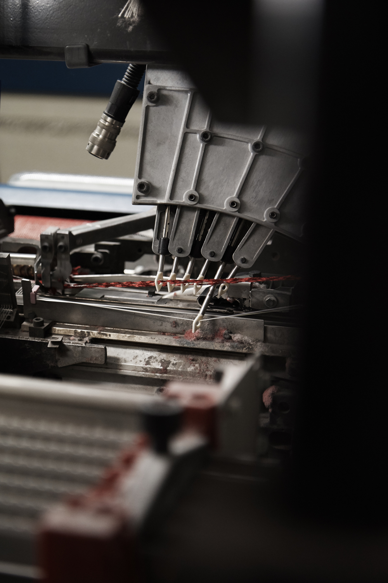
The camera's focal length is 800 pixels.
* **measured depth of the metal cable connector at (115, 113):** 92.6 centimeters
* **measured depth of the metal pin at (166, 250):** 91.2 centimeters
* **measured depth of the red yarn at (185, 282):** 91.4 centimeters
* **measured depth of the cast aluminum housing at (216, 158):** 87.8 centimeters
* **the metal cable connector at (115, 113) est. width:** 2.4 centimeters
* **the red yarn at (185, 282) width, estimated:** 0.4 centimeters
